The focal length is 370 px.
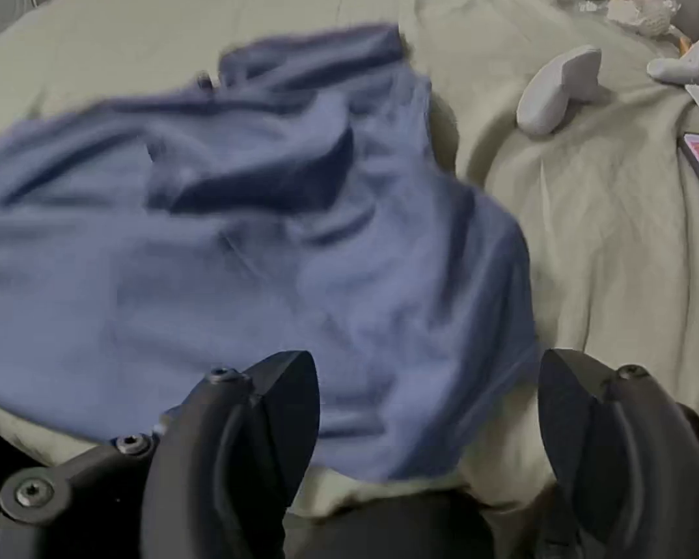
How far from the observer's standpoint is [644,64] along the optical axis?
0.982 ft

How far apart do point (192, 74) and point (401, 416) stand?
0.377 meters

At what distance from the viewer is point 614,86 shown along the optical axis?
0.276m

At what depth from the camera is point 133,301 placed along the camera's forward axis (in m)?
0.198

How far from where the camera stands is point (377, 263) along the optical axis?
0.552 feet

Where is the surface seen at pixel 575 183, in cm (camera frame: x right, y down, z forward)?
(15.9, -6.3, 22.0)

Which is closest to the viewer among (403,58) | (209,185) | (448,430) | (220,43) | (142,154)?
(448,430)

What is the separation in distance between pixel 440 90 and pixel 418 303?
0.225m

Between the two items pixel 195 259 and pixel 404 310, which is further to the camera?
pixel 195 259

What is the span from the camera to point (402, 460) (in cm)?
13.5

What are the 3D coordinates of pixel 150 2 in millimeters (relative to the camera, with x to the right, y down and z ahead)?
(-411, -473, 503)

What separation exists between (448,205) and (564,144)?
0.165m

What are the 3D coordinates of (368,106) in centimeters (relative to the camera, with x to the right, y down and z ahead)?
(1.1, -13.3, 26.5)

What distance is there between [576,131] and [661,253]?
129 mm

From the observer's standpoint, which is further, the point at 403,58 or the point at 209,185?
the point at 403,58

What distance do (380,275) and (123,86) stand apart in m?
0.387

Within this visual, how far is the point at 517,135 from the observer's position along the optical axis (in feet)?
0.820

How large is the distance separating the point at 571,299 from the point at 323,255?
137 millimetres

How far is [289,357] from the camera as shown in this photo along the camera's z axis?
111 millimetres

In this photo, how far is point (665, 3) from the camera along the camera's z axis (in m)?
0.311

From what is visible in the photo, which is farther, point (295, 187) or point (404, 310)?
point (295, 187)

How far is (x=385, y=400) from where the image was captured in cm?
15.1

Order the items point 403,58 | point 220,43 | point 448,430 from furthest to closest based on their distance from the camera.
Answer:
point 220,43 > point 403,58 > point 448,430
